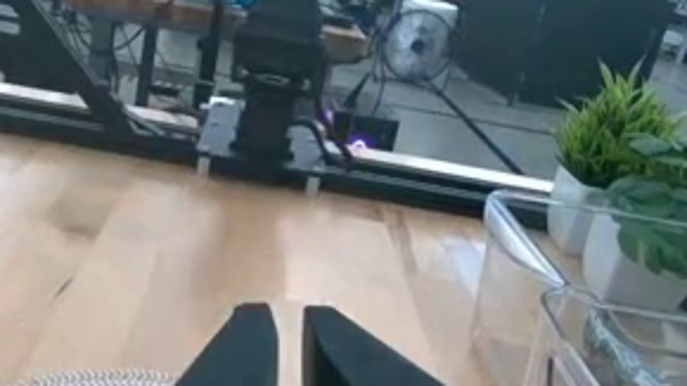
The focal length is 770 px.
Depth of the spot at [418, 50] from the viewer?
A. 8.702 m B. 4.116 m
B
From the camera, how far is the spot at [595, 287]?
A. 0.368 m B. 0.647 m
B
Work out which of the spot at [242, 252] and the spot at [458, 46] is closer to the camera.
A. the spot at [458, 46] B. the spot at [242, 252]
B
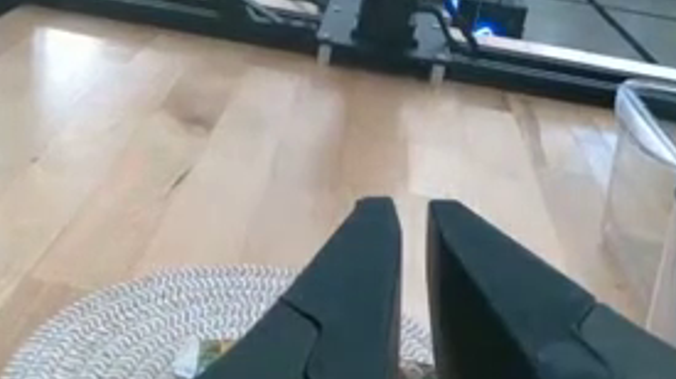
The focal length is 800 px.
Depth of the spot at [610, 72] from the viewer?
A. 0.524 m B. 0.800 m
B
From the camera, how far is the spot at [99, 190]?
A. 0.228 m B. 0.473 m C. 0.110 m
B
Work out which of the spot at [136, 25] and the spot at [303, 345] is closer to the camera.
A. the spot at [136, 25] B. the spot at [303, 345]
B
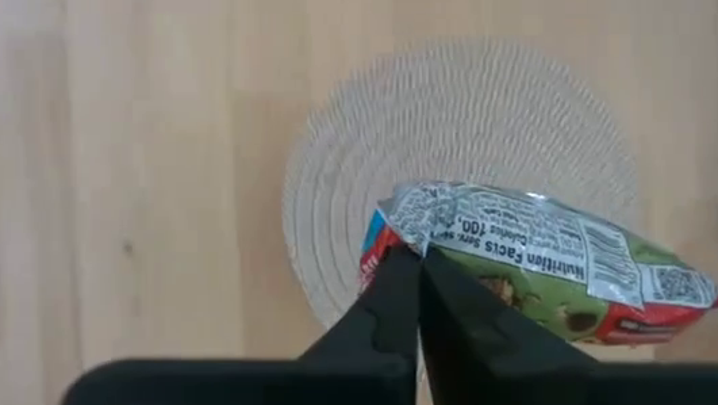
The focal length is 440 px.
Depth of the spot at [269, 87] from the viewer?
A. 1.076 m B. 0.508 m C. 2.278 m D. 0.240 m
D
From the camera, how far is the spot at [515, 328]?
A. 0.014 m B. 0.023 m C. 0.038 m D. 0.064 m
D
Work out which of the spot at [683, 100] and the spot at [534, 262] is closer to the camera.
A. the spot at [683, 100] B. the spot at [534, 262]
B
